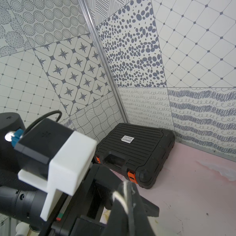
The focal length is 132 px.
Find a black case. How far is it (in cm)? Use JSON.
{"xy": [140, 151], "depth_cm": 58.7}
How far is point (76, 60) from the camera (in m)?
0.725
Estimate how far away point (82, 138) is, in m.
0.097
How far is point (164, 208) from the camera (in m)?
0.442
